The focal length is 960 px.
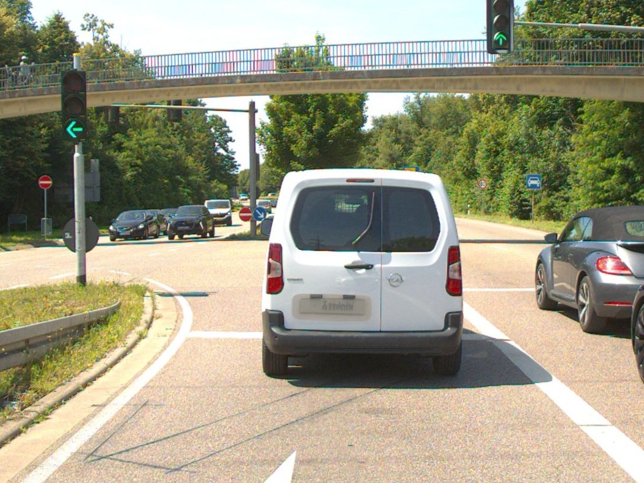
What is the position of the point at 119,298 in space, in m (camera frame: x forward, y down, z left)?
(14.26, 0.79, 2.96)

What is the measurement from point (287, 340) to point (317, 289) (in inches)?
18.5

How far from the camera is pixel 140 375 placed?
28.2 ft

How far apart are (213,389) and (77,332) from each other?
2930mm

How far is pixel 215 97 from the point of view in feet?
132

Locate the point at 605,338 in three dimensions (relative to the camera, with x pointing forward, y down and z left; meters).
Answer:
(10.97, 1.07, -3.28)

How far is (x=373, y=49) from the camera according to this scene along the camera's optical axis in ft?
119

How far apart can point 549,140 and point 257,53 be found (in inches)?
973

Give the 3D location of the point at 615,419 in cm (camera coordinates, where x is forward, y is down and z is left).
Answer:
(685, 123, -212)

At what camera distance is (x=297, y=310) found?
8006 mm

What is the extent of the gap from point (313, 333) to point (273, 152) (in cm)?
4082

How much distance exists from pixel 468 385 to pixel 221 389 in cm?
209

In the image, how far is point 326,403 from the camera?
7.86 metres

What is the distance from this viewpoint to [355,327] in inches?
313

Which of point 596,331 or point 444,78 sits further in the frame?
point 444,78

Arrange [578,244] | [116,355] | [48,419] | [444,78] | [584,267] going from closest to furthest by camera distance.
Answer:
[48,419] → [116,355] → [584,267] → [578,244] → [444,78]

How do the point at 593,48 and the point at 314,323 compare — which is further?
the point at 593,48

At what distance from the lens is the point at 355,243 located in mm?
7951

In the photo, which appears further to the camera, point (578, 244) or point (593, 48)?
point (593, 48)

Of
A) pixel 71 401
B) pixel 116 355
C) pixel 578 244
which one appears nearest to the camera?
pixel 71 401

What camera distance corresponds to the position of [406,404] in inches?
297

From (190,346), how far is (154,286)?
7.86m

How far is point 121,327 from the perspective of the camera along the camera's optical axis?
10981 mm
